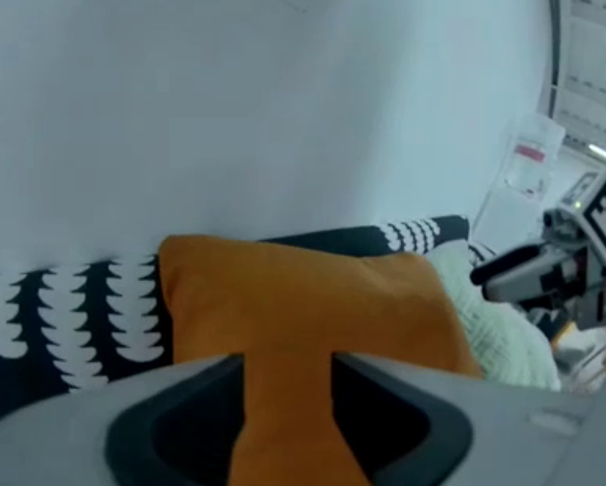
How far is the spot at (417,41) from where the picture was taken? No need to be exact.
40 centimeters
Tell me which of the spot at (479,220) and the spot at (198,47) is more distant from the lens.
The spot at (479,220)
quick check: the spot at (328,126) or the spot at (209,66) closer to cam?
The spot at (209,66)
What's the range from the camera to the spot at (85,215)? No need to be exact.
21 centimeters
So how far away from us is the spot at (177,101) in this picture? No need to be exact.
22 centimeters
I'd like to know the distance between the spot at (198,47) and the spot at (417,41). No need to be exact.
47 centimeters
